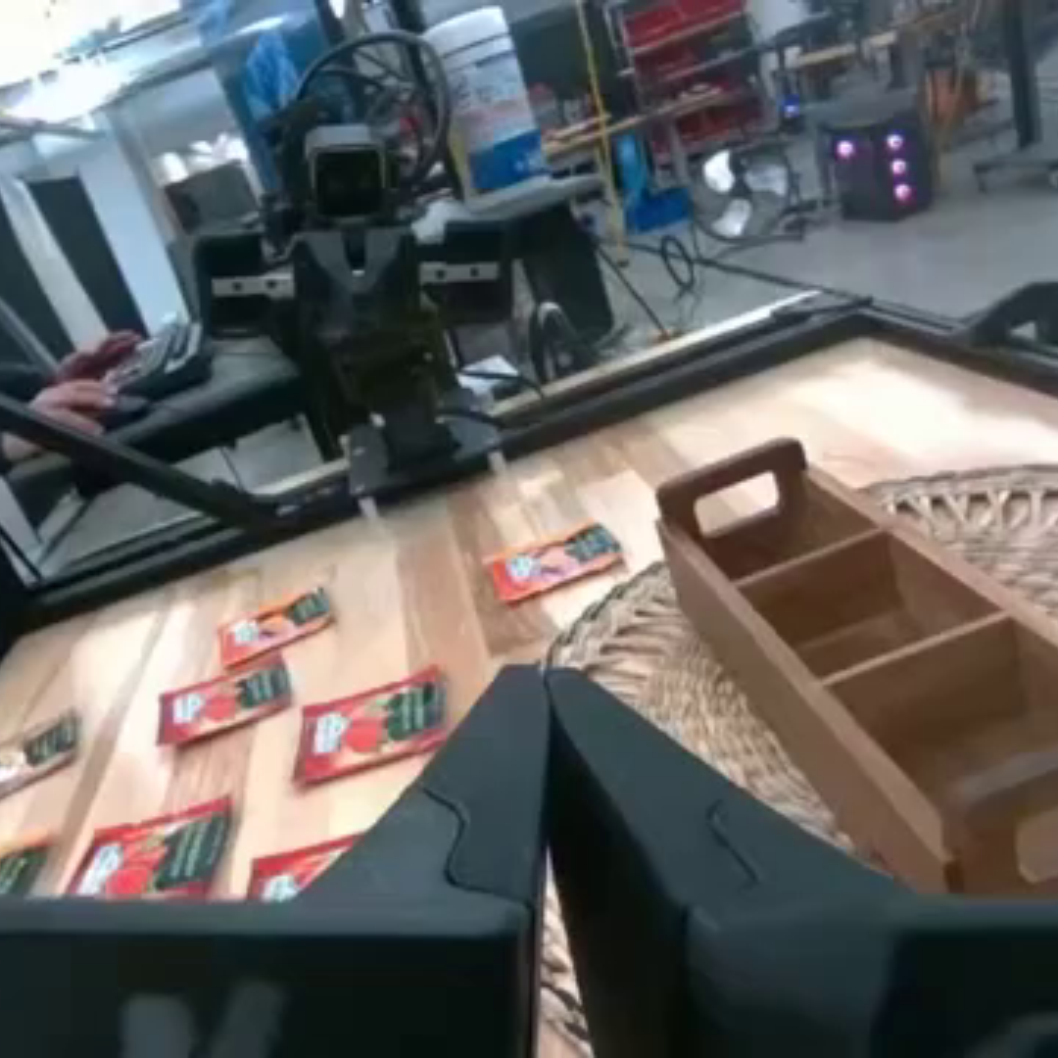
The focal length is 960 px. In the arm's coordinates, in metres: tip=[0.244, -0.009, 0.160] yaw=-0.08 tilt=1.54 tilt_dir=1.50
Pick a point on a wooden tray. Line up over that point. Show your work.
Wooden tray: pixel (1006, 774)
Going straight down, the gripper lands: below the picture
Offset right in the picture ≈ 0.095 m
Offset up in the picture ≈ 0.092 m
Picture right, in the arm's axes = (cos(yaw), sin(yaw)) = (cos(-0.08), sin(-0.08)) = (0.997, -0.080)
Picture up, in the arm's axes = (-sin(yaw), cos(yaw)) = (0.080, 0.997)
Move = offset right × picture right + offset up × picture up = 0.095 × (0.997, -0.080) + 0.092 × (0.080, 0.997) = (0.102, 0.084) m
New position = tip + move = (0.244, -0.009) + (0.102, 0.084) = (0.346, 0.075) m
Distance to move = √(0.102² + 0.084²) = 0.132 m
Lined up to begin with (within 0.02 m)? 0.132 ≥ 0.02, so no
